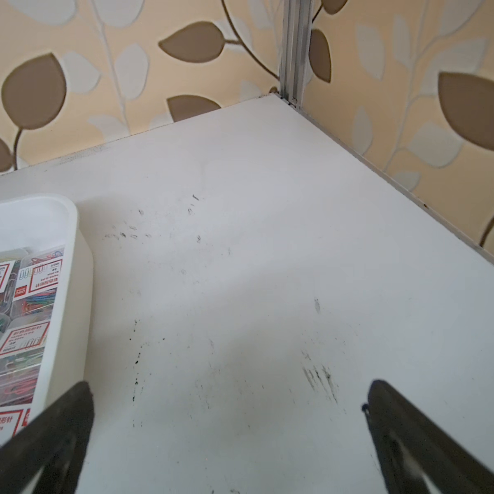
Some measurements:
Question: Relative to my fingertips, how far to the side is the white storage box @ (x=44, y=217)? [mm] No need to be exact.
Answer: left 193 millimetres

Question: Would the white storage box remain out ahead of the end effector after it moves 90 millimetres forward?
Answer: yes

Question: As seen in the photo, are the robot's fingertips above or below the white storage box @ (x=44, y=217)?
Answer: below

